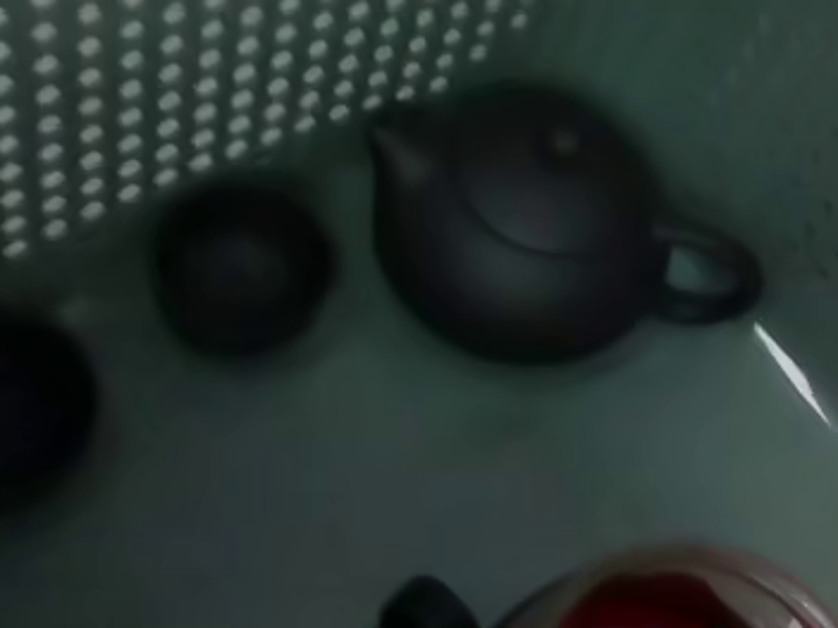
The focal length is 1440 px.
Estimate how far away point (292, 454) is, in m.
0.367
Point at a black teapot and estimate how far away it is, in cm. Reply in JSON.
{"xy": [528, 235], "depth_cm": 36.5}
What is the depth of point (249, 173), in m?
0.392
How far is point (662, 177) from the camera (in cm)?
42.3
